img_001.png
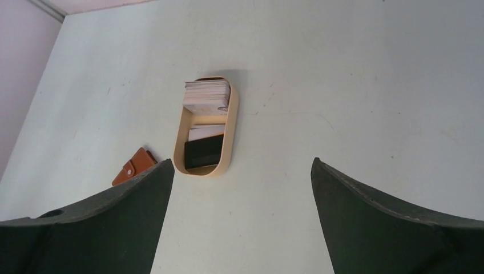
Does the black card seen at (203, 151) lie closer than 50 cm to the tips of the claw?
yep
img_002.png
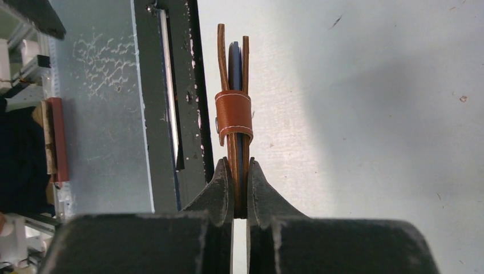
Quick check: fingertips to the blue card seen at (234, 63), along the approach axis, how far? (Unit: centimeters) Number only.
3.2
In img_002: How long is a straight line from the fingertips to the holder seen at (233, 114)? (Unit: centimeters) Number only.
4.2
